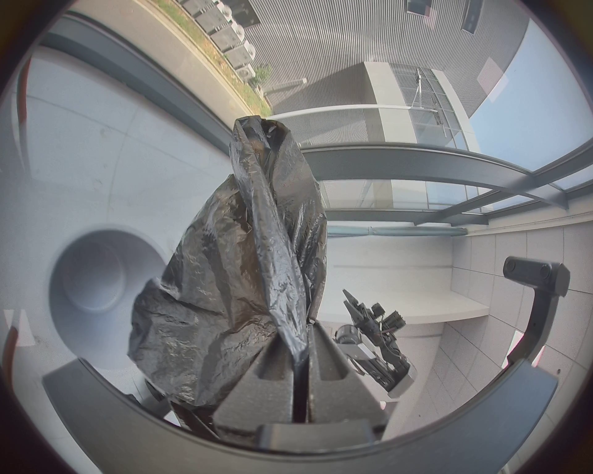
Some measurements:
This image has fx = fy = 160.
Range to the spot at (217,148)?
A: 13.8 in
B: 24.1 in
Answer: B
Need depth of the spot at (198,178) from the camera.
A: 20.8 in
B: 218.1 in
C: 45.5 in
D: 99.7 in
Answer: A
Tell which is farther away: the spot at (150,196) or the spot at (179,211).
A: the spot at (150,196)
B: the spot at (179,211)
Answer: B
